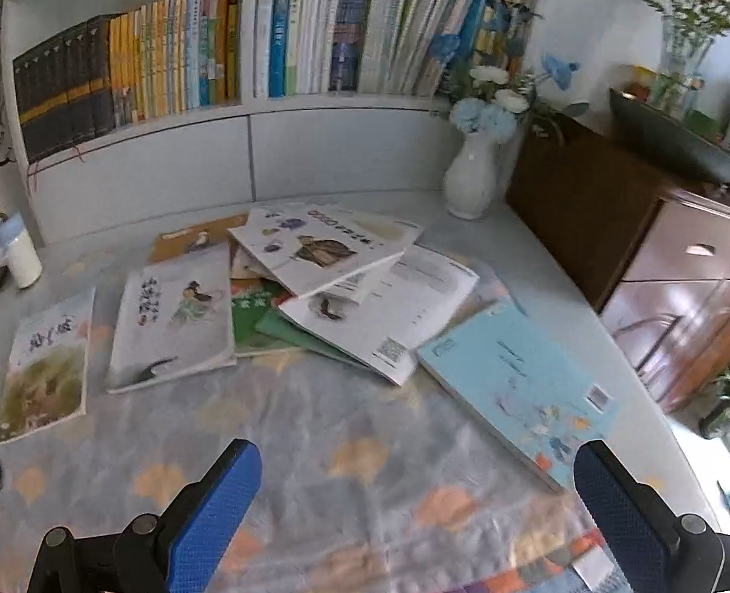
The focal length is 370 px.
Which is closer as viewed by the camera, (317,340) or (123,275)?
(317,340)

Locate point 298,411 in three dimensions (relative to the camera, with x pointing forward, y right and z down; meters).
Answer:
(0.344, -0.066, 0.108)

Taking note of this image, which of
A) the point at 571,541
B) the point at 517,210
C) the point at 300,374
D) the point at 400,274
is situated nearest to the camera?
the point at 571,541

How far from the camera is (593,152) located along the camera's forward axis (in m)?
0.462

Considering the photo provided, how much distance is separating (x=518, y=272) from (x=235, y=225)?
1.497ft

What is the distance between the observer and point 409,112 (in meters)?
0.605

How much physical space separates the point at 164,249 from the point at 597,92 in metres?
0.870

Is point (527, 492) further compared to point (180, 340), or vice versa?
point (180, 340)

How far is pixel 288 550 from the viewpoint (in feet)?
0.803

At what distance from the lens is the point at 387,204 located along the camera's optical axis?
2.174 ft

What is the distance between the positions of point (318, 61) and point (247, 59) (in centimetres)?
12.9

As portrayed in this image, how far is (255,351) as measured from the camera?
0.390 metres

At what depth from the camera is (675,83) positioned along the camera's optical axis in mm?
433

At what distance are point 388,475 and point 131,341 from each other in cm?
33.1

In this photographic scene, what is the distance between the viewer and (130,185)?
571 millimetres

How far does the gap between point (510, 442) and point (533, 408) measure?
51 mm

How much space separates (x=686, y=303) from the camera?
0.543 m

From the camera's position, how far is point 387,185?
70.2cm

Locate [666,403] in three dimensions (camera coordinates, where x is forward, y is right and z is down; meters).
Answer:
(1.008, 1.111, 0.374)

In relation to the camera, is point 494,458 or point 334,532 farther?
point 494,458

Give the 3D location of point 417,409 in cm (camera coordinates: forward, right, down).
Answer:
(34.9, 5.0, 11.0)

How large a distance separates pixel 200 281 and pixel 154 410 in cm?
18.4

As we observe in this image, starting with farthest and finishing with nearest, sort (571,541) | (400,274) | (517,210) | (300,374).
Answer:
(517,210) → (400,274) → (300,374) → (571,541)
